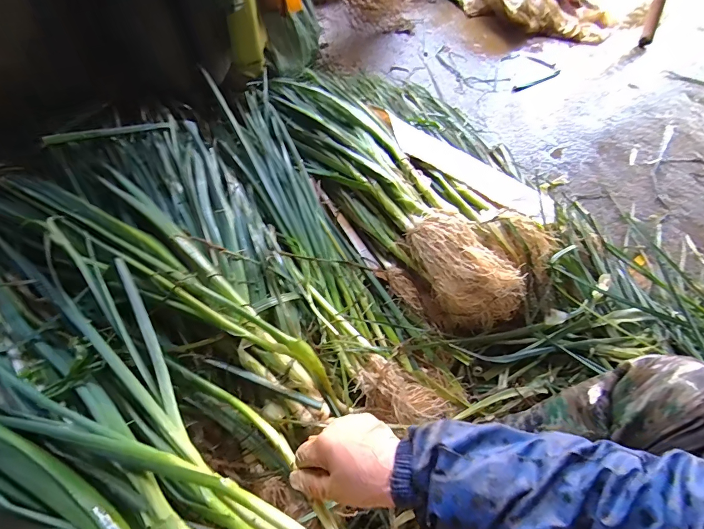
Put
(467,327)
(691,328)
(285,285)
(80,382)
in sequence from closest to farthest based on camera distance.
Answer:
(80,382), (285,285), (467,327), (691,328)

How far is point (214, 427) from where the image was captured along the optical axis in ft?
1.545

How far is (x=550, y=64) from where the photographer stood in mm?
1590

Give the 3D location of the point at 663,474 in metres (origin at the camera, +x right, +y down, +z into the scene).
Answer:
(0.216, 0.145, 0.260)

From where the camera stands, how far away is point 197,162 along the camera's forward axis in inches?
25.51

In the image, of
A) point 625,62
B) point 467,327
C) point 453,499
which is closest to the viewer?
point 453,499

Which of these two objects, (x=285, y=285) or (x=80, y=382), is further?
(x=285, y=285)

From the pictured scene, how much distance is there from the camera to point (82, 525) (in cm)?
34.9

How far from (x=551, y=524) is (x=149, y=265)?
521 millimetres

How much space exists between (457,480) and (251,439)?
28.3 centimetres

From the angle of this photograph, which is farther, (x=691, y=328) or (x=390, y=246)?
(x=691, y=328)

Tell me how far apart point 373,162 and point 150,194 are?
1.305 feet

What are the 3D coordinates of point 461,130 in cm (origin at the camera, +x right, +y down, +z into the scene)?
(31.7, -39.0, 108.9)

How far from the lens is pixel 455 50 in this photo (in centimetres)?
156.0

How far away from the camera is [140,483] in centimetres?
34.8

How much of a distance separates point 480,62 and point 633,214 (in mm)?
833

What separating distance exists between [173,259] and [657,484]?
0.553 m

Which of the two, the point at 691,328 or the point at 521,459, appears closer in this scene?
the point at 521,459

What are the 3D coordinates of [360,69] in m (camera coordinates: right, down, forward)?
(0.031, -0.738, 1.425)

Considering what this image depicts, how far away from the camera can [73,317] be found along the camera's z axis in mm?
467

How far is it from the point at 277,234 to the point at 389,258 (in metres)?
0.218

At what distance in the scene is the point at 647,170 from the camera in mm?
1218

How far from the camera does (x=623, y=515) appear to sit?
0.253 metres
